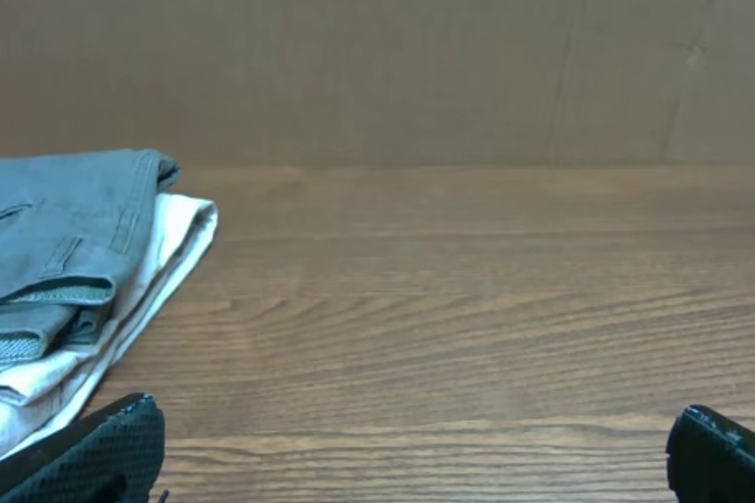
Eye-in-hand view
Laterally, the fabric at x=17, y=243 lies away from the gripper tips by 9.3 inches left.
The axial distance from the jaws to the fabric at x=17, y=243 is 8.0 inches.
